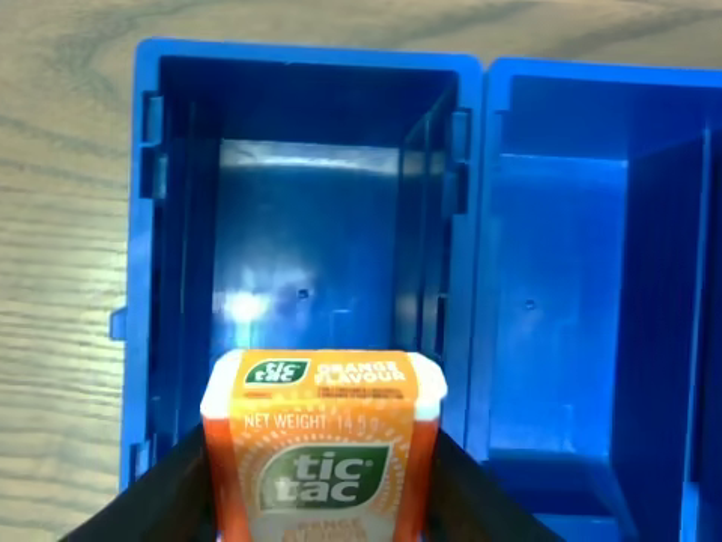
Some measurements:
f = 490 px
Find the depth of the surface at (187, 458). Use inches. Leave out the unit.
3.0
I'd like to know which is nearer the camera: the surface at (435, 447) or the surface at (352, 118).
surface at (435, 447)
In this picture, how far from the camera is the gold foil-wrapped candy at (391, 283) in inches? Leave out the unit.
not found
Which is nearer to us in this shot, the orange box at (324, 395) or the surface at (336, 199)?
orange box at (324, 395)
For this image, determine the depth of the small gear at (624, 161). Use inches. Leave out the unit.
no small gear in this image
